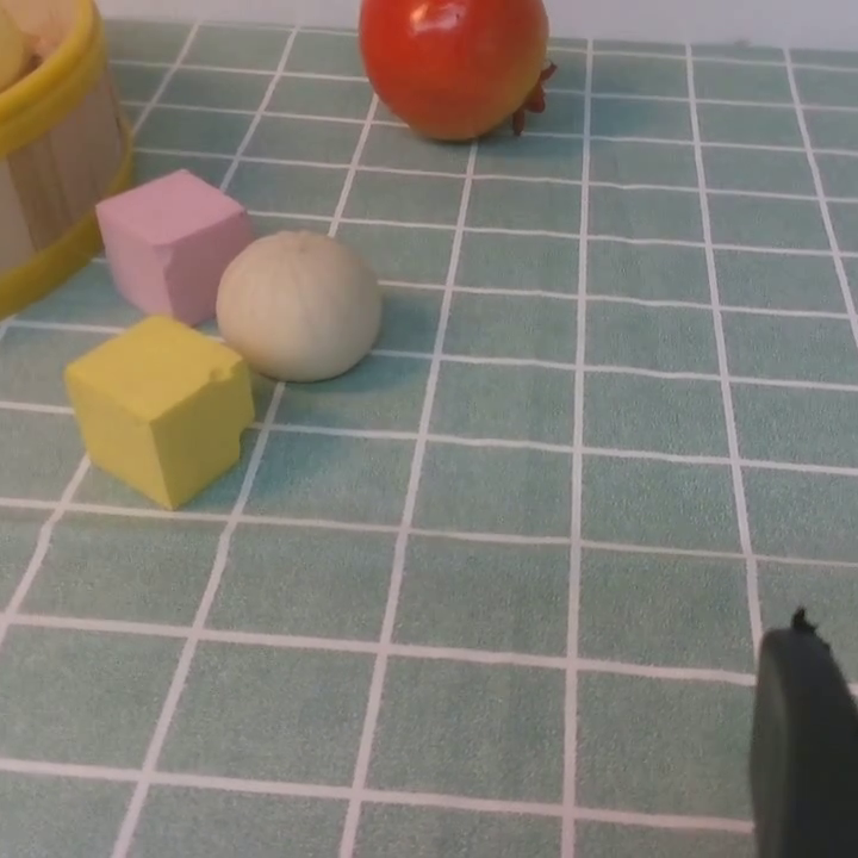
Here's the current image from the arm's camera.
1. If the pink cube @ <178, 230> were pushed to the left in the image, would it end up nearer the photo's centre? Return JSON.
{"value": "no"}
2. If the pink cube @ <178, 230> were slid straight up to the top edge of the photo, would it still be in the right half? Return JSON.
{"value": "no"}
3. To push the yellow cube @ <157, 385> out of the shot without it ever being centred, should the camera turn right or left? Return JSON.
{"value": "right"}
